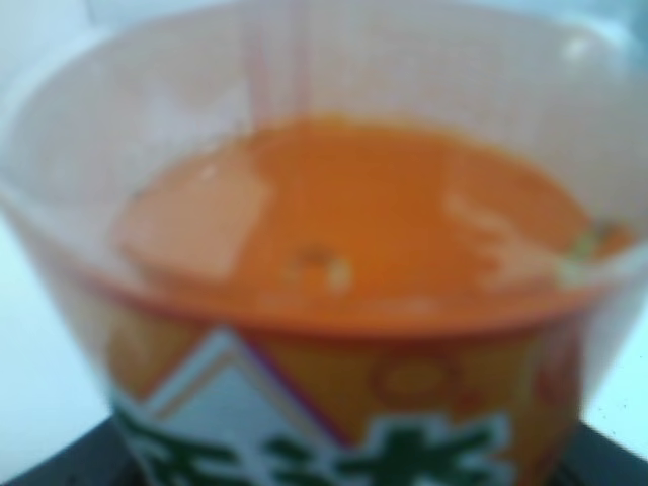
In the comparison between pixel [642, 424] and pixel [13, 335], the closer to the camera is pixel [642, 424].
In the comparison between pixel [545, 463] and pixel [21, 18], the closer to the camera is pixel [545, 463].
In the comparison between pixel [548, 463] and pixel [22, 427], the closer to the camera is pixel [548, 463].
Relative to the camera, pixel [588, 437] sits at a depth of eight centimetres.
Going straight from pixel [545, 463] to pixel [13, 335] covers twenty-two centimetres.
